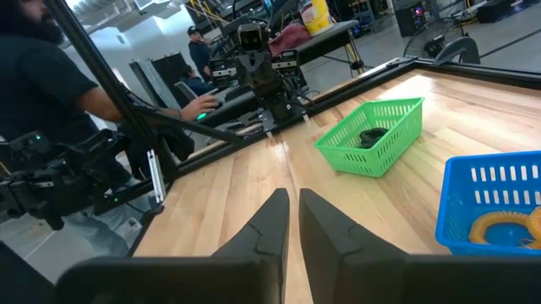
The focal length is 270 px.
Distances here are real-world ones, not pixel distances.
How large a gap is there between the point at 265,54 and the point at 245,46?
4.9 centimetres

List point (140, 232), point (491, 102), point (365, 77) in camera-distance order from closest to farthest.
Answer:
point (491, 102), point (140, 232), point (365, 77)

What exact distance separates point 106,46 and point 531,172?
234.84 inches

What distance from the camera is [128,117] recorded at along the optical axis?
2.351ft

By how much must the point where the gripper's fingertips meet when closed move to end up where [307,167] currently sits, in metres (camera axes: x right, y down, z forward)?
(0.062, 0.008, 0.400)

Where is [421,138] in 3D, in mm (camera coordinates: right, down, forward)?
(240, -23, 426)

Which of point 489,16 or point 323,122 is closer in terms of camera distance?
point 323,122

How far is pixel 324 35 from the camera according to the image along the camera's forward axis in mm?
1009

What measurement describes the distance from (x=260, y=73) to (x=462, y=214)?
1.348 ft

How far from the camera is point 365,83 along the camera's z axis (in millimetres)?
733

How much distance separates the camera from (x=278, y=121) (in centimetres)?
75.1

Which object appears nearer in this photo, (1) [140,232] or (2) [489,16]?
(1) [140,232]

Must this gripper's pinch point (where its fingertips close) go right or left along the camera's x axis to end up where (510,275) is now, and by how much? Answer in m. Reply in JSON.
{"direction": "right", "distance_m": 0.021}

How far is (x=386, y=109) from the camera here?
18.52 inches

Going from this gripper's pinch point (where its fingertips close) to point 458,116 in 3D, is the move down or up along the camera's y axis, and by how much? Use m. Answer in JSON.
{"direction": "up", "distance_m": 0.078}

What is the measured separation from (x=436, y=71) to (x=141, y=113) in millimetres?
740

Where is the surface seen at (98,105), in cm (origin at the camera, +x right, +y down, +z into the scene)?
(-49.0, -13.8, 78.2)

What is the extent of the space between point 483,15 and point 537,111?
14.476 feet

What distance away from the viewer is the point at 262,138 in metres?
0.762

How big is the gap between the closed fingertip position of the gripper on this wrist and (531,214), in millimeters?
249

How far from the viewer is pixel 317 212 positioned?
0.273ft

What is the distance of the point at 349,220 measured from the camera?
0.076 meters

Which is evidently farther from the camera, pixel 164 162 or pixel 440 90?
pixel 164 162

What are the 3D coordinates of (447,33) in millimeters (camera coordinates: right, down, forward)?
(1676, -1124, 2524)

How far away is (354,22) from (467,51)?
0.479m

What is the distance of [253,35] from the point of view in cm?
55.0

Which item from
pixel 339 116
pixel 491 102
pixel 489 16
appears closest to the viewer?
pixel 491 102
